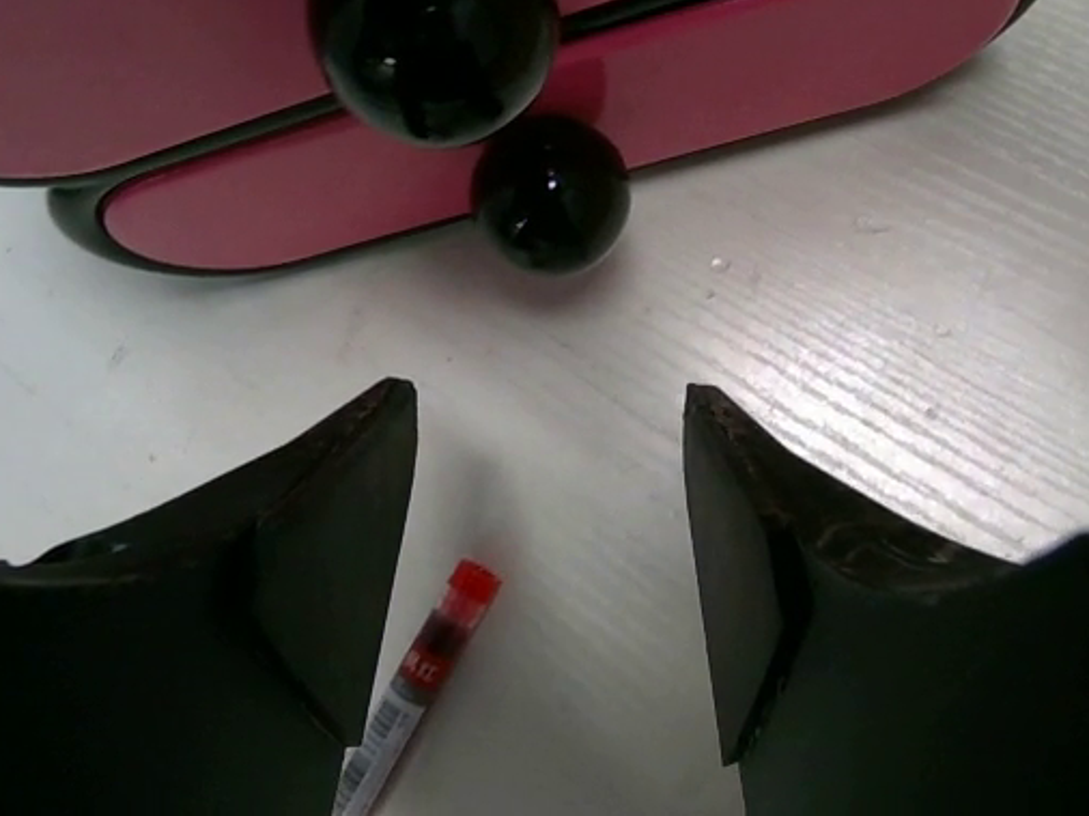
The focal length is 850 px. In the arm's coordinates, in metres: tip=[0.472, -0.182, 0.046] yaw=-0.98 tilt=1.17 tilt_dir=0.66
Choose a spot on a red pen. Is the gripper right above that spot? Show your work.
Red pen: at (420, 687)
Spot straight below the gripper: (578, 429)
Offset right in the picture ≈ -0.031 m
Offset up in the picture ≈ -0.052 m
Picture right, in the arm's axes = (cos(yaw), sin(yaw)) = (cos(-0.98), sin(-0.98)) = (0.557, -0.830)
Picture up, in the arm's axes = (-sin(yaw), cos(yaw)) = (0.830, 0.557)
Move = offset right × picture right + offset up × picture up = -0.031 × (0.557, -0.830) + (-0.052) × (0.830, 0.557) = (-0.060, -0.003) m
Target = tip + move = (0.472, -0.182) + (-0.060, -0.003) = (0.412, -0.185) m
Length of the move = √((-0.060)² + (-0.003)²) = 0.060 m
Lined up (within 0.02 m)? 0.060 ≥ 0.02, so no
